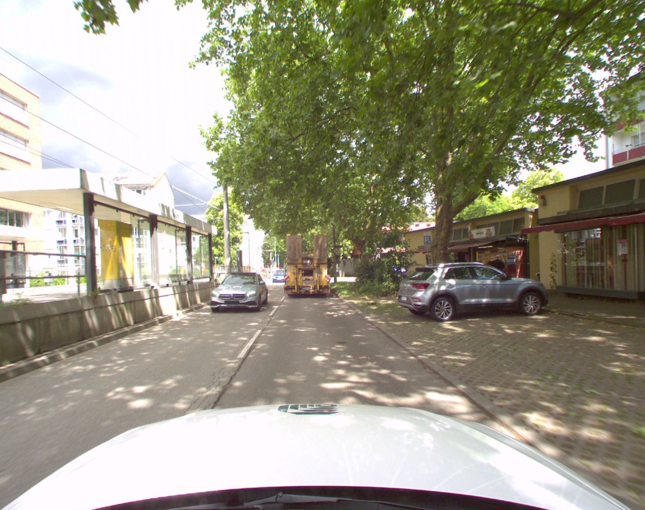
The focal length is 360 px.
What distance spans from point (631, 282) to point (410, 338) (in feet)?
25.3

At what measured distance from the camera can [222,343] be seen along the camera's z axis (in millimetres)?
7623

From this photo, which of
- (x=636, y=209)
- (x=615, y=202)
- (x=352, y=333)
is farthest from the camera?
(x=615, y=202)

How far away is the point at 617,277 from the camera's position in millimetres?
11390

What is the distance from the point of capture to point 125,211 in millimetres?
10140

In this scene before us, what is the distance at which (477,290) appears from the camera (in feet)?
33.3

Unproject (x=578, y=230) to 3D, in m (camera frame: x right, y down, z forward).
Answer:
(8.67, -0.80, 12.90)

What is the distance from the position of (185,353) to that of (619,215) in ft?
39.2

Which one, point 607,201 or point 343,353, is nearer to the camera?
point 343,353

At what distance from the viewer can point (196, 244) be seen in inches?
625

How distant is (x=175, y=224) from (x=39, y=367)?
8.83 m

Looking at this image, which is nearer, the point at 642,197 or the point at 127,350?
the point at 127,350

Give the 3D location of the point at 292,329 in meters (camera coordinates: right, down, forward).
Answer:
(-0.82, 1.94, 9.30)

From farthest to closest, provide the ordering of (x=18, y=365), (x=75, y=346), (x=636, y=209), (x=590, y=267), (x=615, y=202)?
(x=590, y=267), (x=615, y=202), (x=636, y=209), (x=75, y=346), (x=18, y=365)

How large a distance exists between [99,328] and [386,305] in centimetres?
1002

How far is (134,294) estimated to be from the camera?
9535mm

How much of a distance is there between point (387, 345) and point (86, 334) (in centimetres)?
632

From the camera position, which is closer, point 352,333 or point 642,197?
point 352,333

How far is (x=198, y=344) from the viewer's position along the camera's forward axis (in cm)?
745

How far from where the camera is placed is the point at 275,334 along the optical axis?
8.64 m

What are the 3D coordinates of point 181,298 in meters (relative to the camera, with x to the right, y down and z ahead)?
(-5.42, 1.63, 13.30)

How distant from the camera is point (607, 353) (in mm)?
6045

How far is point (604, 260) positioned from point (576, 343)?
265 inches
